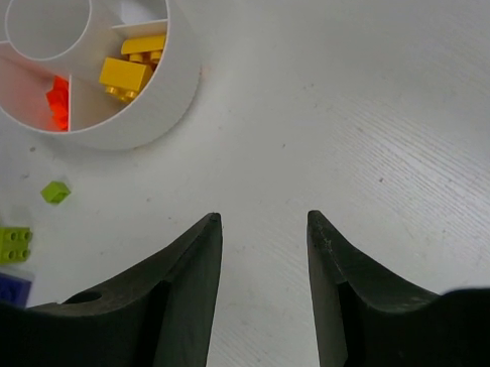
Q1. how far ahead of the gripper tips is the small lime lego at pixel 55,192 along its axis
A: 19.9 cm
B: 12.6 cm
A1. B

Q2. Robot, how far are your fingertips from the blue brick at pixel 6,287?
A: 31.6 cm
B: 62.3 cm
A2. A

Q3. How much further along its pointing direction must the tool tip go to reach the level of the green brick at pixel 6,244?
A: 2.3 cm
B: 16.3 cm
C: 4.4 cm
D: 8.5 cm
A3. D

Q4. To get my fingers lined up with the green brick at pixel 6,244, which way and how far do I move sideways?
A: 22.4 cm left
B: 22.4 cm right
A4. A

Q5. how far sideways is the small lime lego at pixel 55,192 from the tool tip
A: 18.8 cm left
B: 18.8 cm right
A5. A

